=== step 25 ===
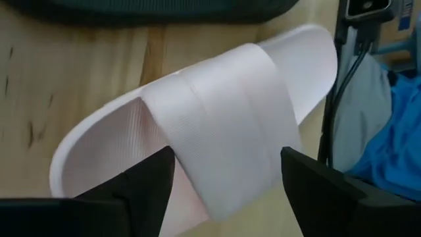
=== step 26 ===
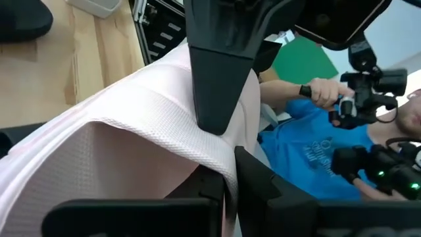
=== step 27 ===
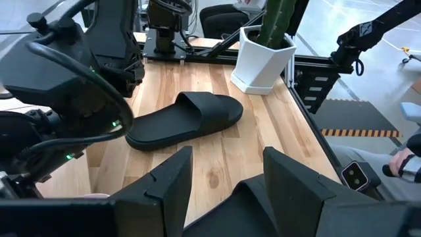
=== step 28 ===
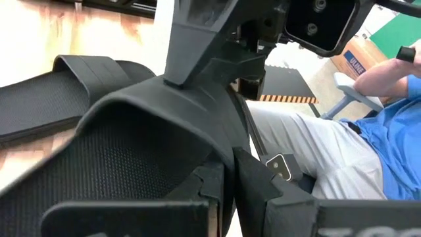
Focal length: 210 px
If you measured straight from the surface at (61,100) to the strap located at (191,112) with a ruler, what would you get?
27.8 centimeters
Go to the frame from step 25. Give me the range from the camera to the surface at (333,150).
27.3 centimeters
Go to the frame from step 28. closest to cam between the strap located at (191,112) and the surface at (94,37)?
the strap located at (191,112)
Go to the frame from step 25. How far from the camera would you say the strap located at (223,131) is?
11.3 centimeters
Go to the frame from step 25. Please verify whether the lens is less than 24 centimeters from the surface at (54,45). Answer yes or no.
yes
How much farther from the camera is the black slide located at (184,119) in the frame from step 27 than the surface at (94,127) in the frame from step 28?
33.8 centimeters
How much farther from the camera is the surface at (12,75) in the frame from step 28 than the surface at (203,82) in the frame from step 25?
20.8 centimeters
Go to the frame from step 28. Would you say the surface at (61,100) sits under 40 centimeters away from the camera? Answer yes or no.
yes
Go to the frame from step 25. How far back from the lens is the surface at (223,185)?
11.9 centimeters
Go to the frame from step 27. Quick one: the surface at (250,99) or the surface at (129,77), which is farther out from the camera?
the surface at (250,99)
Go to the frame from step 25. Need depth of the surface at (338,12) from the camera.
26.7 centimeters
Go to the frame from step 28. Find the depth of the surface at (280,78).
223.2 centimeters
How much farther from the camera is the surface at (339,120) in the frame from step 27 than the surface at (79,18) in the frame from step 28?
153.4 centimeters
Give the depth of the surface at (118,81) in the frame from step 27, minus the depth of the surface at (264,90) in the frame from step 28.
-180.8 centimeters
